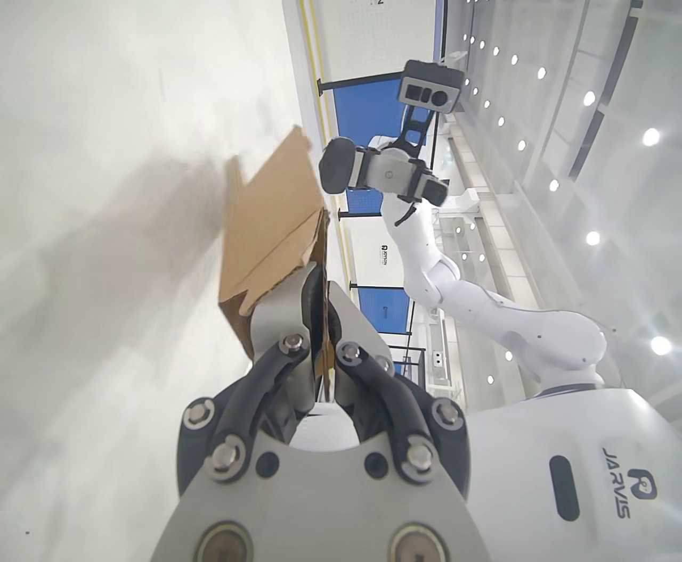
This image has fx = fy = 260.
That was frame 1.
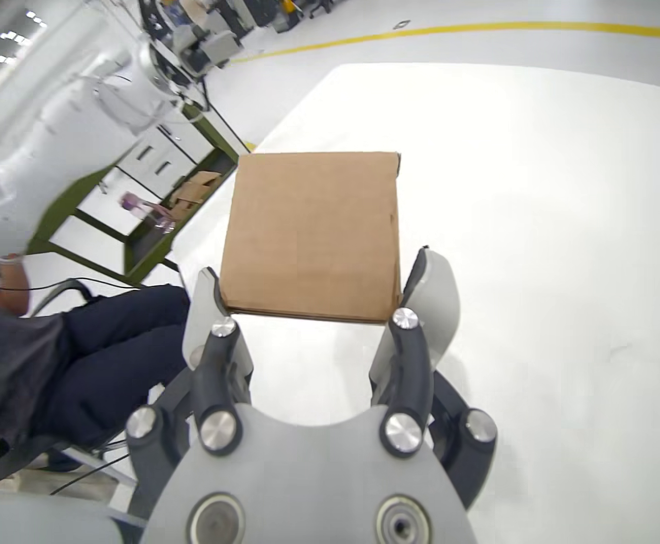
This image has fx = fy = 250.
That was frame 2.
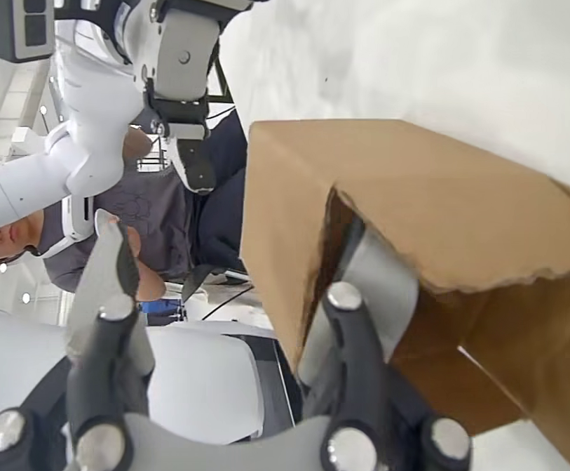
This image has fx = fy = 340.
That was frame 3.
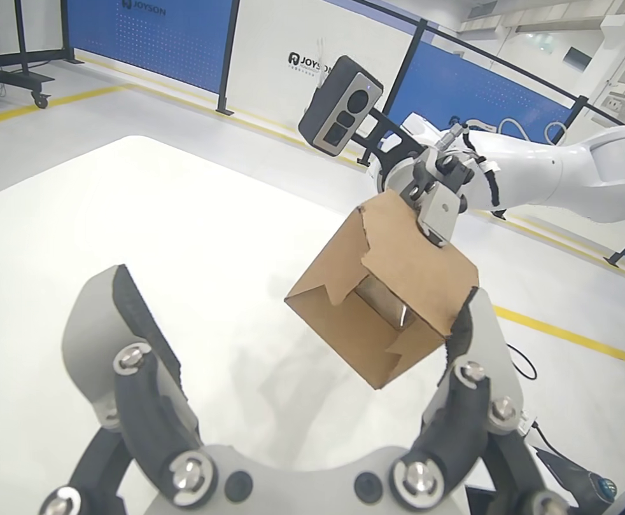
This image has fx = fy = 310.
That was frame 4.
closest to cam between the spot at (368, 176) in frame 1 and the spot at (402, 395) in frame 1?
the spot at (402, 395) in frame 1

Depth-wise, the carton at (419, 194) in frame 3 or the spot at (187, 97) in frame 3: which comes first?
the carton at (419, 194) in frame 3

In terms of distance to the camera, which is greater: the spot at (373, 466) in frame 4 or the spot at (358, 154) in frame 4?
the spot at (358, 154) in frame 4

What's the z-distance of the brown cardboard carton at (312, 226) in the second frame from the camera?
0.113 m

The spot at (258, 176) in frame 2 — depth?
0.122 m

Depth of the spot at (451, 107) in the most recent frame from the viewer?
2.589 m

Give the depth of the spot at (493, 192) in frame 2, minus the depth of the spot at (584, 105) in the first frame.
-3.155 m

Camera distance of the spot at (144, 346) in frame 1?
0.193 m

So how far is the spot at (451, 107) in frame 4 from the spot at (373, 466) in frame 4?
3.072 m

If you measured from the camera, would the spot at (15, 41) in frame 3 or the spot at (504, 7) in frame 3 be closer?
the spot at (504, 7) in frame 3

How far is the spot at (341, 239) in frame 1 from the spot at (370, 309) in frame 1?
1.417 m

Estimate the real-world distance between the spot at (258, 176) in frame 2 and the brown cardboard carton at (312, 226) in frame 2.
0.039 m

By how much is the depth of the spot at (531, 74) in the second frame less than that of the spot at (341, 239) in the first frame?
3.354 m

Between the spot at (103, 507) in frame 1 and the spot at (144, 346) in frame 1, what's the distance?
0.112 m

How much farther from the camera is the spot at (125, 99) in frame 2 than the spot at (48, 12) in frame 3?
0.157 m

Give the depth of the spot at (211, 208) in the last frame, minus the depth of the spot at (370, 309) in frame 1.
-3.952 m

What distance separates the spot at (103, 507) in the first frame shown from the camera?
0.156 m

